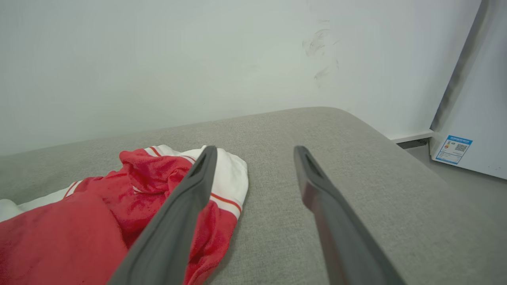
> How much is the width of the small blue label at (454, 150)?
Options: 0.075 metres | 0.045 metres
0.075 metres
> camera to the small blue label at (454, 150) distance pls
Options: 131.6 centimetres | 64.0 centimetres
64.0 centimetres
